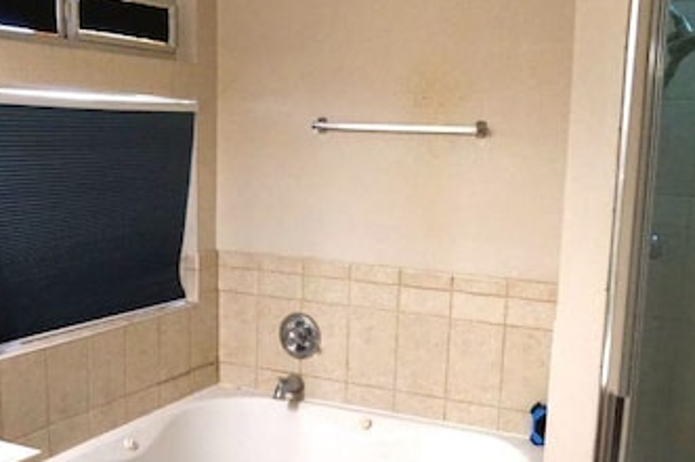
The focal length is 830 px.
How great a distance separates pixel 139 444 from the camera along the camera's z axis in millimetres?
2969

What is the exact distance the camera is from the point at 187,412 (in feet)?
10.6

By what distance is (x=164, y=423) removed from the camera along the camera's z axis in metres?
3.13

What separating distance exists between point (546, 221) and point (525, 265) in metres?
0.18

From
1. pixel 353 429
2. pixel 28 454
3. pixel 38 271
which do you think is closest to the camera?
pixel 28 454

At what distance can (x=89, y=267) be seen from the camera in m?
2.96

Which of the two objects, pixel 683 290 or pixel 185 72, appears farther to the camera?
pixel 185 72

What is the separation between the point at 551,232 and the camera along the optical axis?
118 inches

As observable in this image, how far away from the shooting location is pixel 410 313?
3.23 metres

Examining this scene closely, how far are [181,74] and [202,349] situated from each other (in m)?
1.14

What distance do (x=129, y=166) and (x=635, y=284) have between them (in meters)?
2.02

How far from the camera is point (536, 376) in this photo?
3043 millimetres

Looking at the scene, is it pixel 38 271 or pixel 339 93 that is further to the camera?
pixel 339 93

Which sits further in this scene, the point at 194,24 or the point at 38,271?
the point at 194,24

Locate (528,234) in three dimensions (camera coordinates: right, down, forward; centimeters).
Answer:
(64, 1, 303)

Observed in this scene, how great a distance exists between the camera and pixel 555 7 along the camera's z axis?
2.94m

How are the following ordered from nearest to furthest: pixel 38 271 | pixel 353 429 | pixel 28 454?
1. pixel 28 454
2. pixel 38 271
3. pixel 353 429

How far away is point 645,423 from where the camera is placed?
1.97 meters

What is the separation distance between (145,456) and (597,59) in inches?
79.9

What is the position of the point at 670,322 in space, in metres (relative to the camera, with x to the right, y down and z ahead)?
(0.75, 0.22, 1.99)

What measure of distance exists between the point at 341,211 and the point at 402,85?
0.54 m

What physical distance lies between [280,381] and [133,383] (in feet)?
2.05

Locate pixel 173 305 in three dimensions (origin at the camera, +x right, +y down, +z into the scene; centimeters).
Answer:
(-71, 31, 335)
